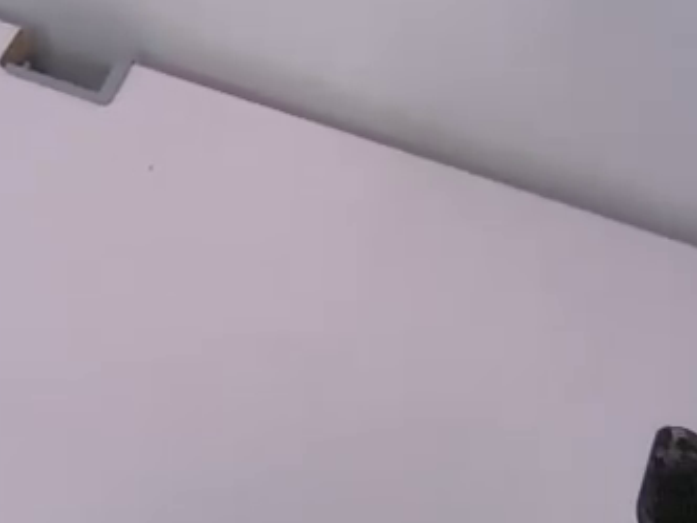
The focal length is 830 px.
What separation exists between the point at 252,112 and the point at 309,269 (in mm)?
93

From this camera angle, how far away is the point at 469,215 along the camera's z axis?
0.413 metres

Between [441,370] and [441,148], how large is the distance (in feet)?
0.416

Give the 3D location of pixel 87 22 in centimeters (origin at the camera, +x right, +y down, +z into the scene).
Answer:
(-14.2, -13.1, 42.7)

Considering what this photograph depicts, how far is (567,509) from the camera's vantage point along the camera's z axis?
0.355 m

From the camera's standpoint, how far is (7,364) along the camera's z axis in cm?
33.4

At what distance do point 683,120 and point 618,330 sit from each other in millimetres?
99

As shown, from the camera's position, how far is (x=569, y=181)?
43.8 cm

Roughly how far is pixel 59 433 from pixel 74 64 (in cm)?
23.0

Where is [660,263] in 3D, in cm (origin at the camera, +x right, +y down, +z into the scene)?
(14.9, 0.0, 42.1)

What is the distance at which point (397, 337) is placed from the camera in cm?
37.6

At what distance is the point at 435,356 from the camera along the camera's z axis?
0.375 meters

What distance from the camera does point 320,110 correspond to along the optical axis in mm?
441

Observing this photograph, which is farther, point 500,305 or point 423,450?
point 500,305

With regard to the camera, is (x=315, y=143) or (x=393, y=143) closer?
(x=315, y=143)

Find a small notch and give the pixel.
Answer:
(68, 66)

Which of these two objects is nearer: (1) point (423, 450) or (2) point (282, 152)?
(1) point (423, 450)

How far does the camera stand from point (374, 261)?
0.391 meters
